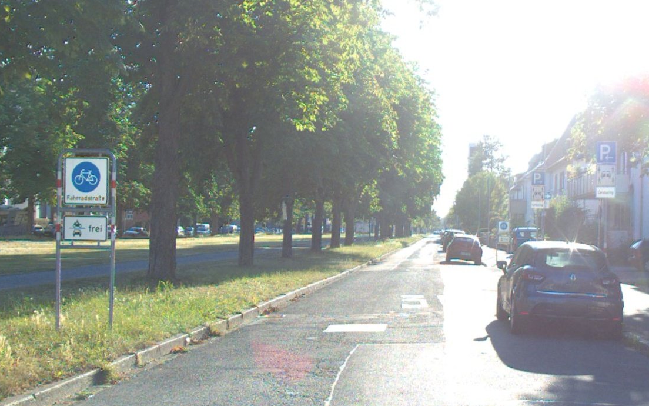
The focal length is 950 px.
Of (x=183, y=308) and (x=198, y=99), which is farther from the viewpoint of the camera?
(x=198, y=99)

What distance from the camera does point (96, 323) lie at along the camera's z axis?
14612 millimetres

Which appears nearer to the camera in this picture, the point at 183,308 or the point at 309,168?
the point at 183,308

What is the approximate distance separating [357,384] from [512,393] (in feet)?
5.60

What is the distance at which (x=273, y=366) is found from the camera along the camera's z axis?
39.6 feet

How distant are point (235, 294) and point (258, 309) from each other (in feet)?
10.3

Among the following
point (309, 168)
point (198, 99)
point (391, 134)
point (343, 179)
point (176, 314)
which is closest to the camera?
point (176, 314)

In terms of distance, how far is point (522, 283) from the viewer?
14615mm

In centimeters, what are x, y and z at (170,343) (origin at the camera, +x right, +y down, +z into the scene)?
(-213, 186, 1323)

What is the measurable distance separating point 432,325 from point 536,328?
2.88 m

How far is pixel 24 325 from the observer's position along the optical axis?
44.5ft

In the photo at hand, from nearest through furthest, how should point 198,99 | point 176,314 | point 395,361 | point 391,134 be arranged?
point 395,361
point 176,314
point 198,99
point 391,134

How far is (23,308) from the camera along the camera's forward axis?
705 inches

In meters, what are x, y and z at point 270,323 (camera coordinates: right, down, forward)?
(-1.06, 2.26, 18.77)

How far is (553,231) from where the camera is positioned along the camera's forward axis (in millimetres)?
54207

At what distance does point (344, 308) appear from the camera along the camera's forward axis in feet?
71.6

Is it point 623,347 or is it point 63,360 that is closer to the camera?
point 63,360

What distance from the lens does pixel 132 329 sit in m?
13.3

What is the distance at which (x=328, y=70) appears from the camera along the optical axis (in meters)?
32.3

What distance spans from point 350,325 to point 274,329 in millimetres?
1444

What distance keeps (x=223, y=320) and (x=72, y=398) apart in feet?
24.6

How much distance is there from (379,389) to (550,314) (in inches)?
206

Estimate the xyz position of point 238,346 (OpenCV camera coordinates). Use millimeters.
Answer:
(-1289, 2074, 14445)
